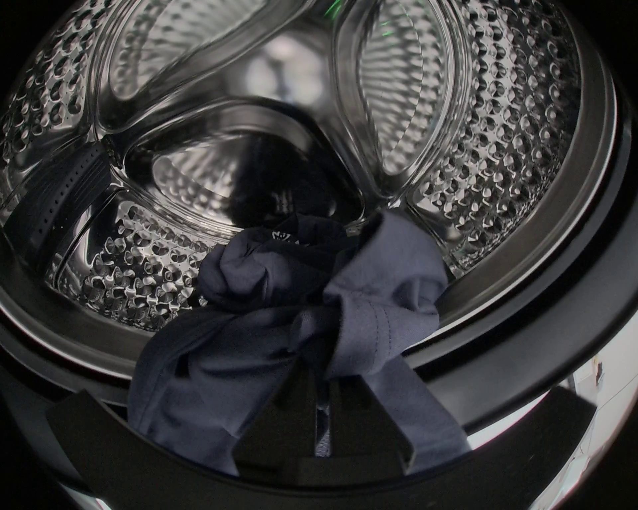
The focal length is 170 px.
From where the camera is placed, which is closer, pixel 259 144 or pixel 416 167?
pixel 259 144

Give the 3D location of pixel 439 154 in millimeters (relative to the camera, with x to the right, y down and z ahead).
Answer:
(188, -156, 211)

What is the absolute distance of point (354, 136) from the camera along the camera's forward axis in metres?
0.192

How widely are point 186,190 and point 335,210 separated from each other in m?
0.240

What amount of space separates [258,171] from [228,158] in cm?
4.5

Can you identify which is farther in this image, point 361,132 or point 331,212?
point 331,212

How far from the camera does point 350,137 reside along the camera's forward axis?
0.191 meters

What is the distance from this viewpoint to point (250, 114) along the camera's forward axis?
15.1cm

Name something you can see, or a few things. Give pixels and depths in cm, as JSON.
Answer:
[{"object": "drum", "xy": [200, 166], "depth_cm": 19.0}]

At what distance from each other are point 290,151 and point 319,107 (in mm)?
67

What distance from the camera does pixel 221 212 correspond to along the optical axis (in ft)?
0.840

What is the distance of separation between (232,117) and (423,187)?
28.4 centimetres

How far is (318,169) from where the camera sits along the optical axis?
0.758 feet

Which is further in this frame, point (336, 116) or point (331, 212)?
point (331, 212)

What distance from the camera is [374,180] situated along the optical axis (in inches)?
10.01

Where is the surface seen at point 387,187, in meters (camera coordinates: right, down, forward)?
(0.115, -0.114, 0.266)

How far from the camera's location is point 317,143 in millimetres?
194

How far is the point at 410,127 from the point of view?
0.670ft
